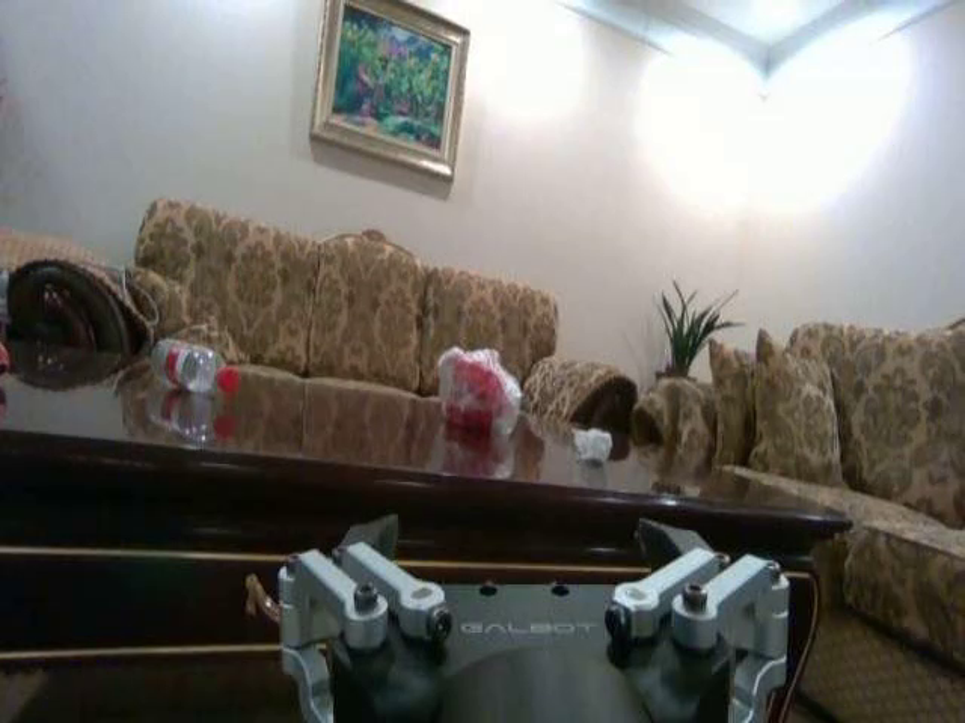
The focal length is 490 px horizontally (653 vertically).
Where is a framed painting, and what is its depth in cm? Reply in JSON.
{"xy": [388, 77], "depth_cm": 271.5}
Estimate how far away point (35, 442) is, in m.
0.537
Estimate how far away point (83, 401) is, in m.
0.706
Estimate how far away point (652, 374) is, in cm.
334.7
